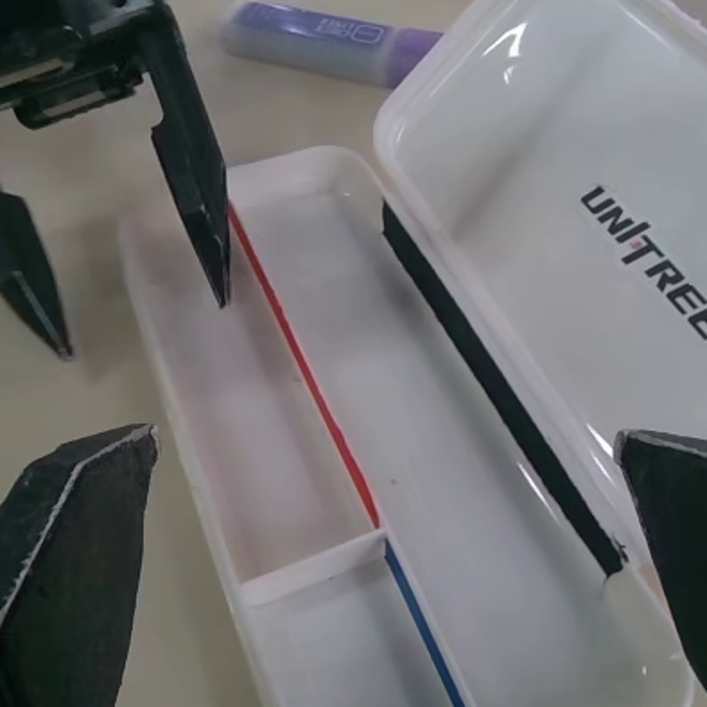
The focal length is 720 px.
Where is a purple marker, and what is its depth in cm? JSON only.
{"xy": [282, 34], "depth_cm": 28.7}
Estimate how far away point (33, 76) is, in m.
0.181
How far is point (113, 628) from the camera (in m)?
0.083
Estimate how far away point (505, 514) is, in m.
0.182
